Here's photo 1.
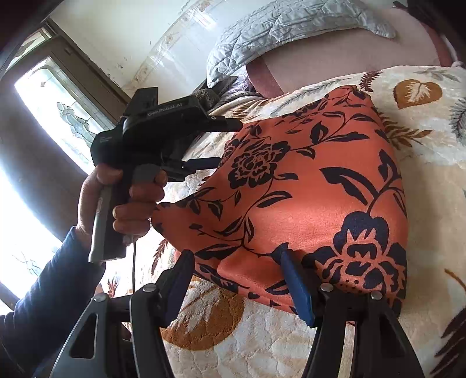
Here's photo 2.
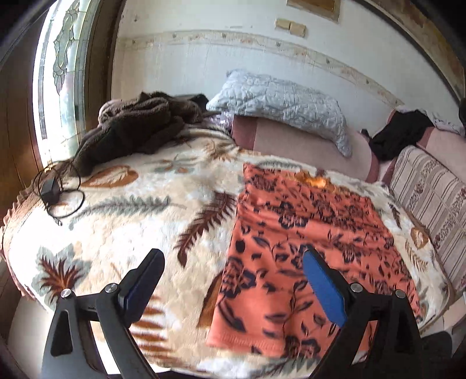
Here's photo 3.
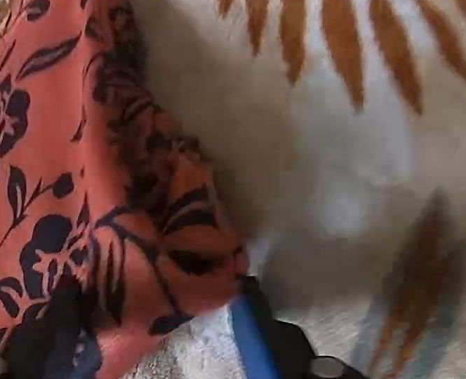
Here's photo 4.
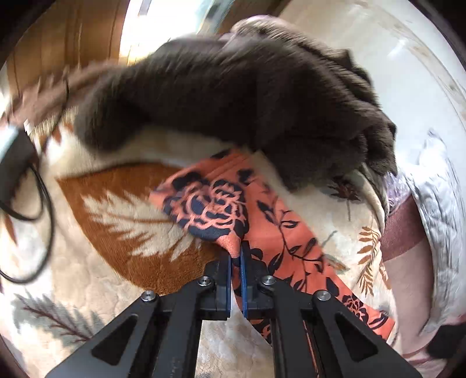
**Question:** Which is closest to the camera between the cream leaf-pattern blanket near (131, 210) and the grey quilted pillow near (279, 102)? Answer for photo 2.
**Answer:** cream leaf-pattern blanket

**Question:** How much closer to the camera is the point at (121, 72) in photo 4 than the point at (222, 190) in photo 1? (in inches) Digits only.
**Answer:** 4.2

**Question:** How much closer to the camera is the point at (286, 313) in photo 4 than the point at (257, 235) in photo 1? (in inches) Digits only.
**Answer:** 3.5

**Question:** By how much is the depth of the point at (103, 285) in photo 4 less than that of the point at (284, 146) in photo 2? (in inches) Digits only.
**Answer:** 24.6

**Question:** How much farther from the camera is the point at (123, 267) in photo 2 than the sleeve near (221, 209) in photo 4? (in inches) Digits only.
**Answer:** 2.3

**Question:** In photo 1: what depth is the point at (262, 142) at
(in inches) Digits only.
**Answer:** 8.5

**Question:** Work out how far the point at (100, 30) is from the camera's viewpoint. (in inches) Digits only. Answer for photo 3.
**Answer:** 6.9

